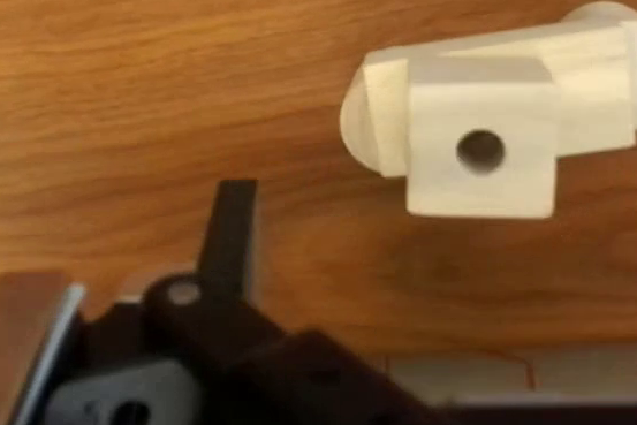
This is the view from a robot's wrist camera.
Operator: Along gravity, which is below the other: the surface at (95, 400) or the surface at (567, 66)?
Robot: The surface at (567, 66)
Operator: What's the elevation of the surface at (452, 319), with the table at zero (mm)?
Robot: Around 0 mm
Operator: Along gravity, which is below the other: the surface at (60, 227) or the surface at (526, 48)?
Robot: The surface at (60, 227)
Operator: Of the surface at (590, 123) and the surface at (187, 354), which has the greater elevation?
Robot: The surface at (187, 354)
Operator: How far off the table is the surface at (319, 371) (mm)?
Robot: Around 157 mm
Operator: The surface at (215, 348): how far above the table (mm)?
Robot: Around 149 mm
